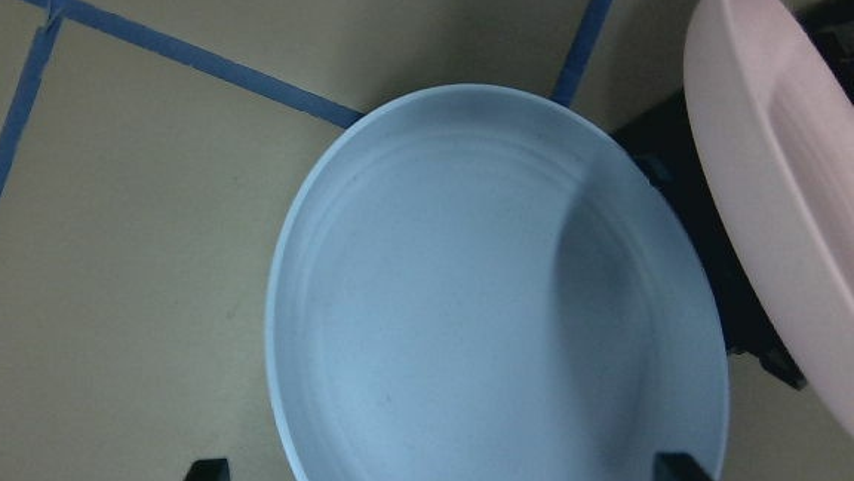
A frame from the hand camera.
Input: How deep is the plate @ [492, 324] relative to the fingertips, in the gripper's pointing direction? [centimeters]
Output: About 14.9 cm
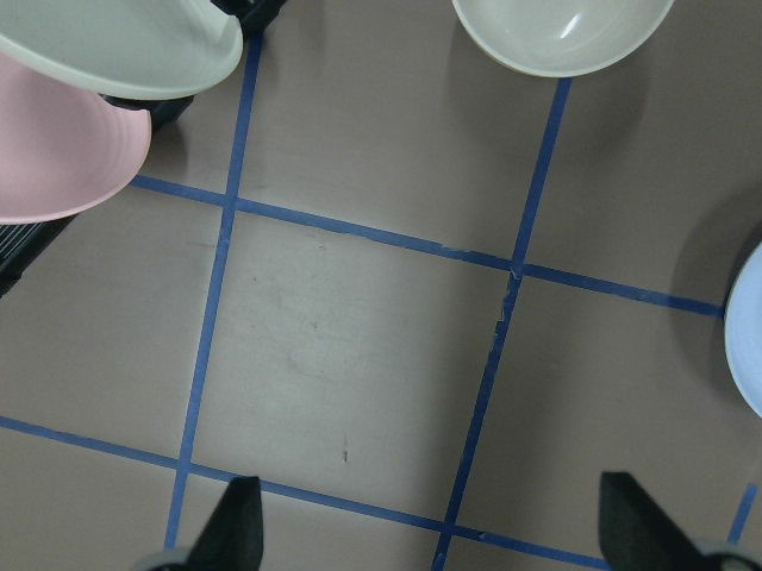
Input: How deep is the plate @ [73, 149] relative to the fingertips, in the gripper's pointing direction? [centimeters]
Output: About 27.4 cm
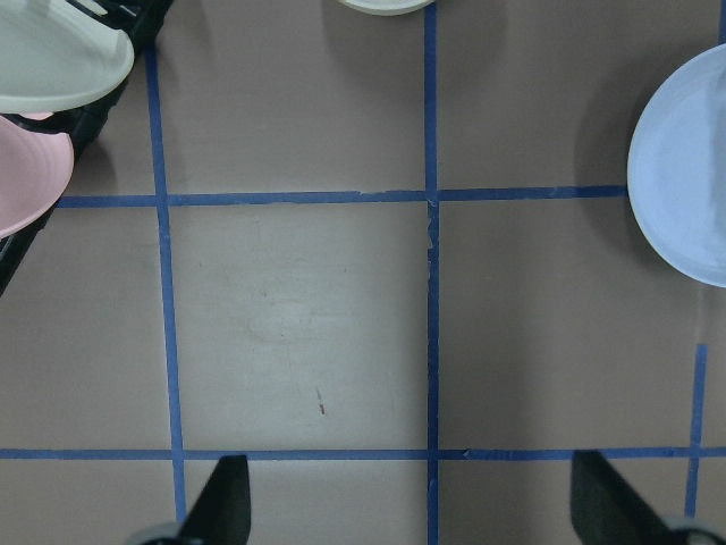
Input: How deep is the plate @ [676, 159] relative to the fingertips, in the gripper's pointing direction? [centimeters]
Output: About 31.9 cm
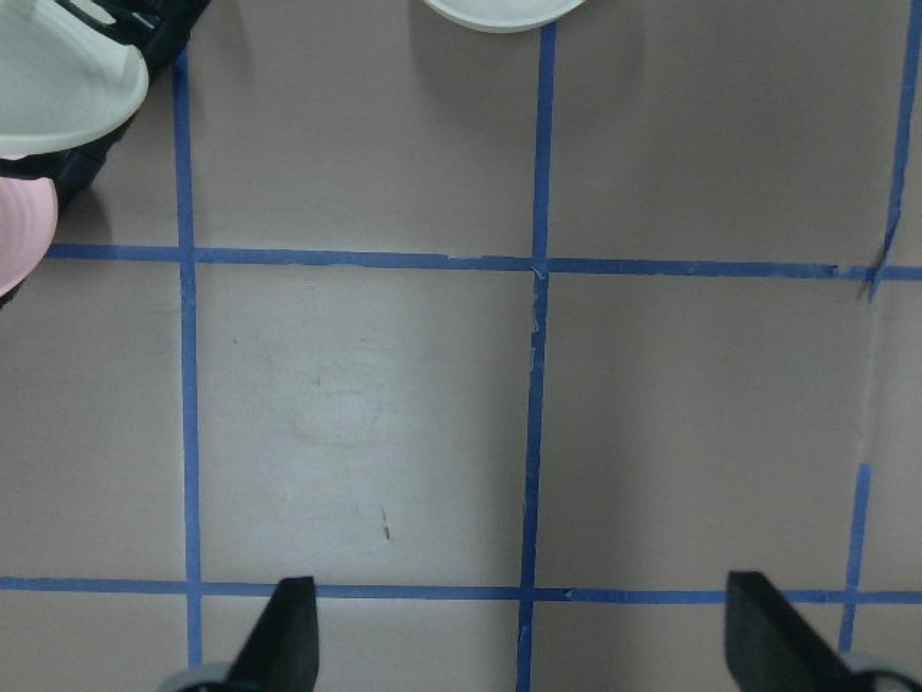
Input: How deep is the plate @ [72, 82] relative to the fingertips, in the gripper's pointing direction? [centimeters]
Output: About 23.7 cm
